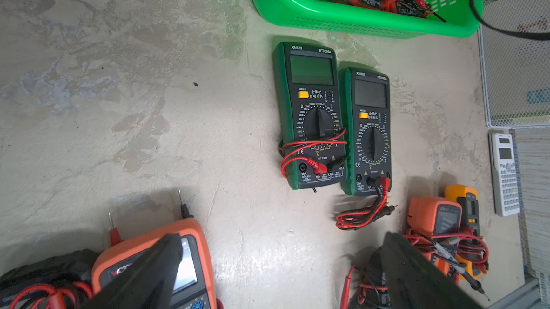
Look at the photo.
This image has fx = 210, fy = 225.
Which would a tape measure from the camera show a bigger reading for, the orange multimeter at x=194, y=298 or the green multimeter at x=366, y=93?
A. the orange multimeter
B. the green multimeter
B
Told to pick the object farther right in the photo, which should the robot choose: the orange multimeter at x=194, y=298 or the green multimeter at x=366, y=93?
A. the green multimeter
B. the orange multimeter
A
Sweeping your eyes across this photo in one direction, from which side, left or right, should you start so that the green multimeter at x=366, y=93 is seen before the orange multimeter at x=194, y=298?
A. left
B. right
B
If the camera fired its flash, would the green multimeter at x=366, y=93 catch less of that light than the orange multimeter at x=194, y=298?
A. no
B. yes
B
